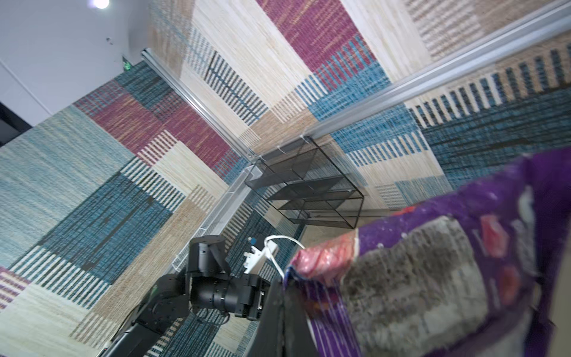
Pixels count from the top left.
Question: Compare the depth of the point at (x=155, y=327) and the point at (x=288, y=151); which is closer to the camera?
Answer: The closer one is the point at (x=155, y=327).

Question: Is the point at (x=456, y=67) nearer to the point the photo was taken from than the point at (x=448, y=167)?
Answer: yes

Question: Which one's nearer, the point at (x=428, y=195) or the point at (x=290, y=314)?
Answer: The point at (x=290, y=314) is nearer the lens.

